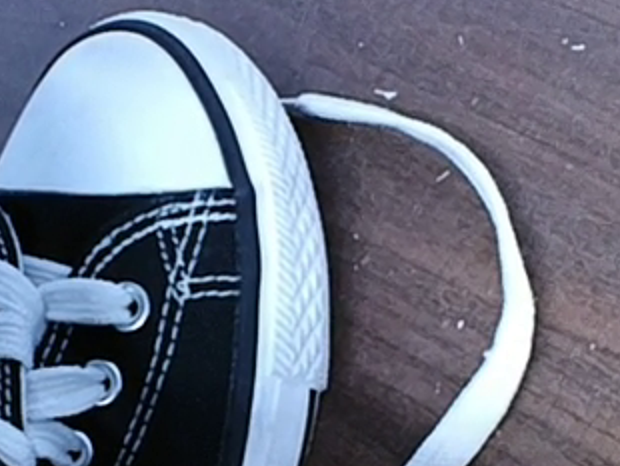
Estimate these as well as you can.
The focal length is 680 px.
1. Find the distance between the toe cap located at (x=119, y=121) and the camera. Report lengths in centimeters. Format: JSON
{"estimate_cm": 14.0}
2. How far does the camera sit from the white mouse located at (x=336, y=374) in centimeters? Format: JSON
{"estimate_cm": null}
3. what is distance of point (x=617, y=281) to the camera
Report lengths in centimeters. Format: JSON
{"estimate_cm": 12.6}
